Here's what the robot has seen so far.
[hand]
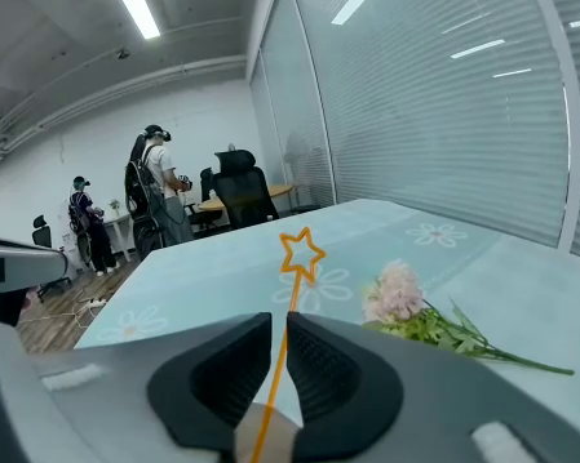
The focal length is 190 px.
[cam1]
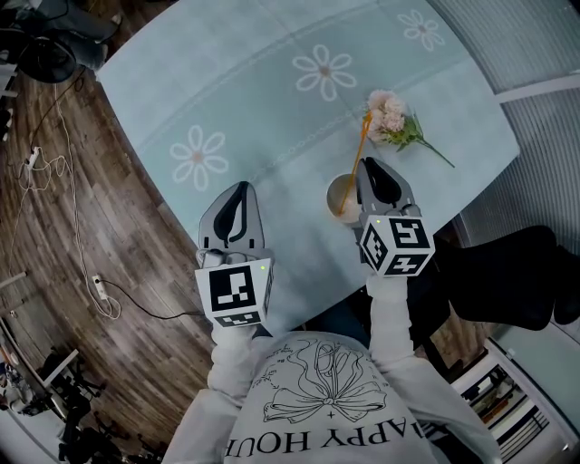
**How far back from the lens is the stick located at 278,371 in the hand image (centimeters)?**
around 22 cm

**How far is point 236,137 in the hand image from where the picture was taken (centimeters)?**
around 307 cm

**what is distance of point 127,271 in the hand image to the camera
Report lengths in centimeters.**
around 240 cm

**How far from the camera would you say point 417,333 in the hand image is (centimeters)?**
around 15 cm

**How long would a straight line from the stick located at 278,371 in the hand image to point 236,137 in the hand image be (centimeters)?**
around 349 cm

